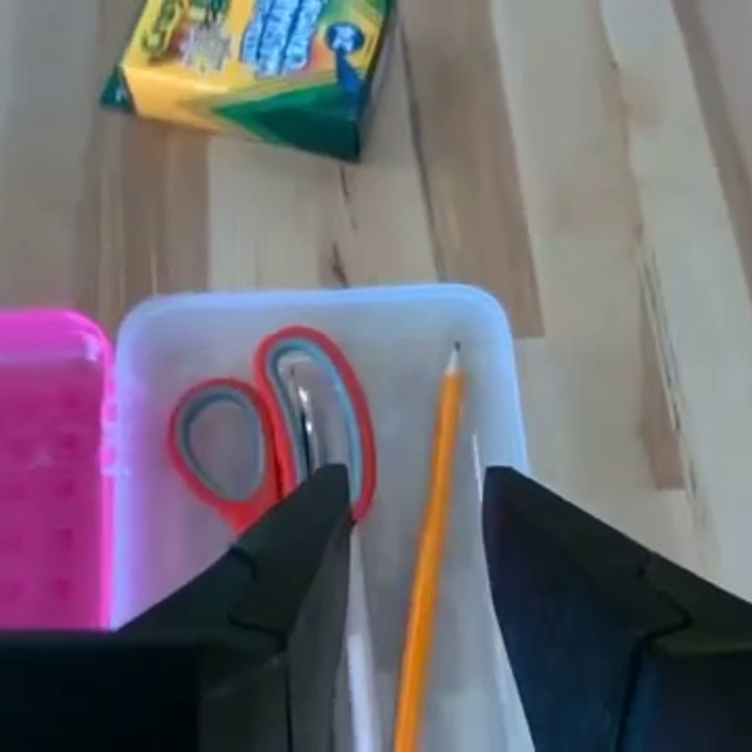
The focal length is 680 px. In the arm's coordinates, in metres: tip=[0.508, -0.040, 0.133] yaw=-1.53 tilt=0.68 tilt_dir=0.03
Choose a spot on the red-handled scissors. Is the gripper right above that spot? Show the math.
Red-handled scissors: at (262, 431)
Where the gripper would land: (394, 563)
Offset right in the picture ≈ -0.047 m
Offset up in the picture ≈ 0.045 m
Picture right, in the arm's axes = (cos(yaw), sin(yaw)) = (cos(-1.53), sin(-1.53)) = (0.041, -0.999)
Picture up, in the arm's axes = (-sin(yaw), cos(yaw)) = (0.999, 0.041)
Move = offset right × picture right + offset up × picture up = -0.047 × (0.041, -0.999) + 0.045 × (0.999, 0.041) = (0.043, 0.049) m
Target = tip + move = (0.508, -0.040) + (0.043, 0.049) = (0.551, 0.009) m
Length of the move = √(0.043² + 0.049²) = 0.065 m
Lined up (within 0.02 m)? 0.065 ≥ 0.02, so no
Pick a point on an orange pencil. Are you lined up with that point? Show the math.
Orange pencil: at (452, 389)
Where the gripper would land: (394, 563)
Offset right in the picture ≈ 0.022 m
Offset up in the picture ≈ 0.061 m
Picture right, in the arm's axes = (cos(yaw), sin(yaw)) = (cos(-1.53), sin(-1.53)) = (0.041, -0.999)
Picture up, in the arm's axes = (-sin(yaw), cos(yaw)) = (0.999, 0.041)
Move = offset right × picture right + offset up × picture up = 0.022 × (0.041, -0.999) + 0.061 × (0.999, 0.041) = (0.062, -0.019) m
Target = tip + move = (0.508, -0.040) + (0.062, -0.019) = (0.570, -0.059) m
Length of the move = √(0.062² + (-0.019)²) = 0.065 m
Lined up (within 0.02 m)? 0.065 ≥ 0.02, so no
